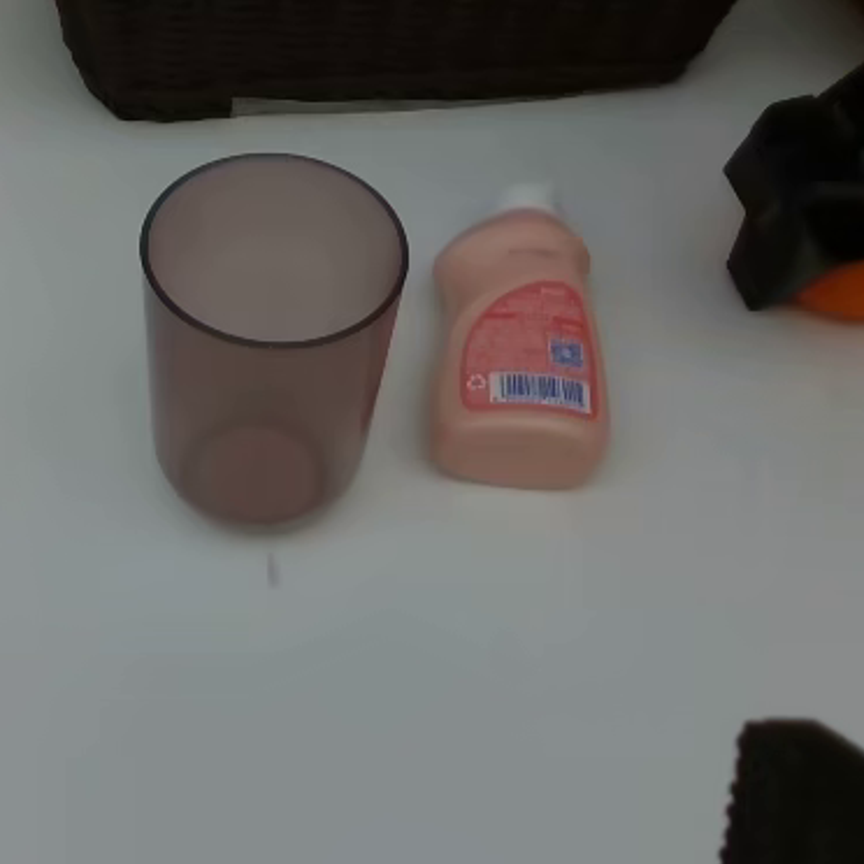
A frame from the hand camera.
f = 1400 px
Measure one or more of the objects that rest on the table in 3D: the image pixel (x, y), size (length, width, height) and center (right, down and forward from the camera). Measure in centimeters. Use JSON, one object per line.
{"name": "translucent brown cup", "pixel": [275, 286], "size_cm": [6.5, 6.3, 9.6], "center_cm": [-4.7, -1.7, 39.3]}
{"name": "pink plastic bottle", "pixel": [521, 396], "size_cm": [10.9, 5.0, 3.0], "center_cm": [2.3, -3.2, 45.9]}

